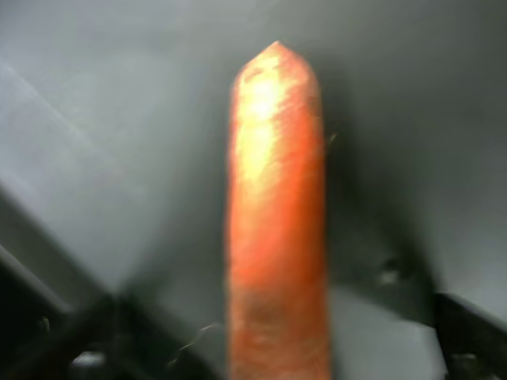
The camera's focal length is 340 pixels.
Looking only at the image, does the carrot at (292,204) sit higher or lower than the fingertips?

Higher

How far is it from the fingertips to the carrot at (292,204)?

Roughly 0.038 metres

